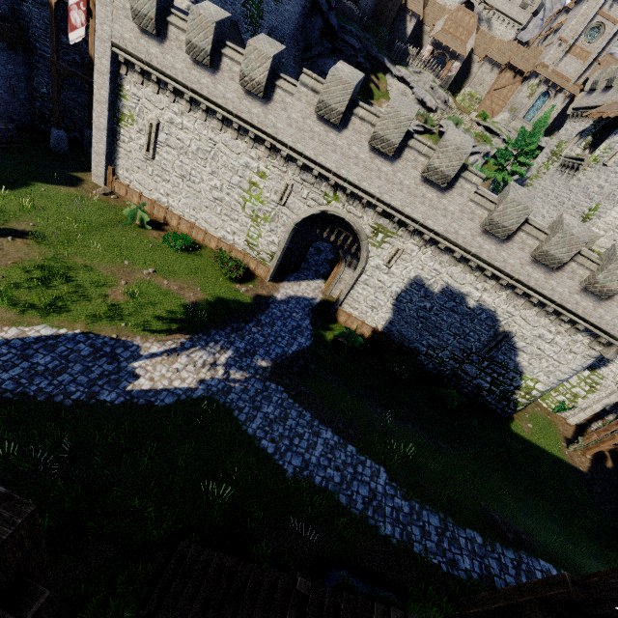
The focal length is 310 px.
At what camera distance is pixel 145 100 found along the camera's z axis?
17672 mm

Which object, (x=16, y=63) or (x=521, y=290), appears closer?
(x=521, y=290)

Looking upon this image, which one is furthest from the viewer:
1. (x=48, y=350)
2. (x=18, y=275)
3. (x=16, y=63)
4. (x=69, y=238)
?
(x=16, y=63)

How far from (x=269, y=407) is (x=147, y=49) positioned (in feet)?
62.3

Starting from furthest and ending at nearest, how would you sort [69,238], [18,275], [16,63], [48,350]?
[16,63] → [69,238] → [18,275] → [48,350]

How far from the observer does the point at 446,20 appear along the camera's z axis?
1797 inches

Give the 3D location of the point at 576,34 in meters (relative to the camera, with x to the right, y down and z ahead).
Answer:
(33.41, -34.26, 38.53)

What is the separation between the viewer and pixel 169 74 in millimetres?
16125

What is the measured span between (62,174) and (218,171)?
34.4 ft

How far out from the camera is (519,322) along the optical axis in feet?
60.0

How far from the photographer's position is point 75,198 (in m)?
16.9

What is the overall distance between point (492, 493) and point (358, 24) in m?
57.2

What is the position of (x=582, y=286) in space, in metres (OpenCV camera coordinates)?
(13.93, -1.15, 15.72)

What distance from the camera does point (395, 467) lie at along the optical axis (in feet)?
43.2

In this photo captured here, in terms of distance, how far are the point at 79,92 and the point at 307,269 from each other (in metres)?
20.5

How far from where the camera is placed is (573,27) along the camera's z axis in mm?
38781

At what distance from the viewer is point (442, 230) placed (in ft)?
53.8

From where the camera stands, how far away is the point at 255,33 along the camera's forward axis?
27.3 meters

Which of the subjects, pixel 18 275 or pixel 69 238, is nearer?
pixel 18 275

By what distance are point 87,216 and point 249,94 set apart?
37.9ft

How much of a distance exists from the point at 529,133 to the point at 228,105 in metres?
32.2

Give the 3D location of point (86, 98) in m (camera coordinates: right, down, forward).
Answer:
(-16.05, -15.14, 22.28)

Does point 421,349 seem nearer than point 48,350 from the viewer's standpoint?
No
